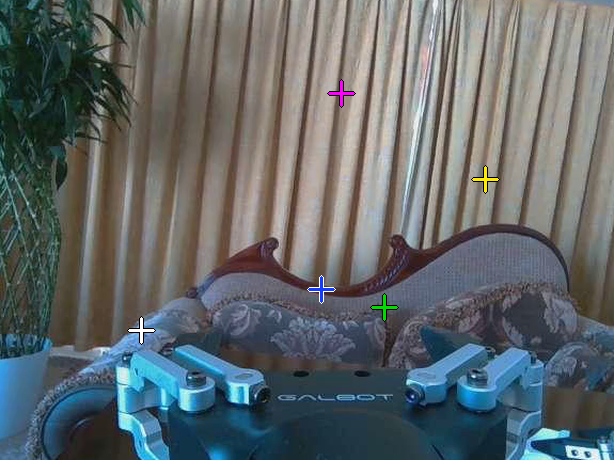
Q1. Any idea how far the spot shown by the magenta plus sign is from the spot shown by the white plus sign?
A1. 1.65 meters

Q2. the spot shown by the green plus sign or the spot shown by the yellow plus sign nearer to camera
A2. The spot shown by the green plus sign.

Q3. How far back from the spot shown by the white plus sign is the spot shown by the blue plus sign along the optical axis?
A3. The spot shown by the blue plus sign sits 0.51 meters further back.

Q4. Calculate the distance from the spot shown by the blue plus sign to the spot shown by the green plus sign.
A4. Close to 0.30 meters.

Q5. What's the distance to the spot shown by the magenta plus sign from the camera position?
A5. Approximately 2.36 meters.

